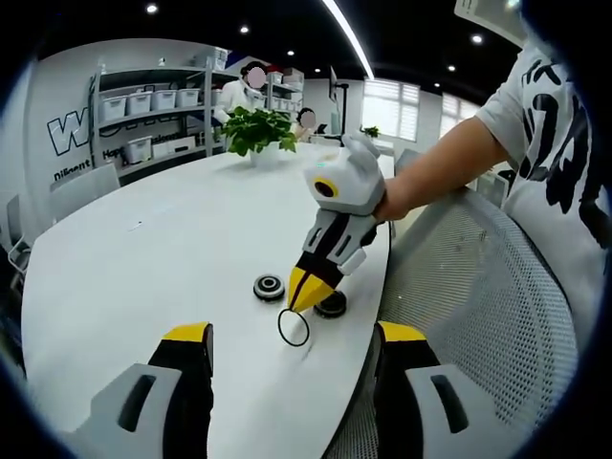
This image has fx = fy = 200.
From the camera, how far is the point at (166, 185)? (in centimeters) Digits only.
72.7
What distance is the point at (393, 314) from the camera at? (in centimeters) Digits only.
26.6
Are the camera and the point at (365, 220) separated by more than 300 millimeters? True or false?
false
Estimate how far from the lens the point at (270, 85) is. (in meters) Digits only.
2.820
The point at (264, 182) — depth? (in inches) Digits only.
28.3
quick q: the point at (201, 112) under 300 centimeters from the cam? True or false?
true
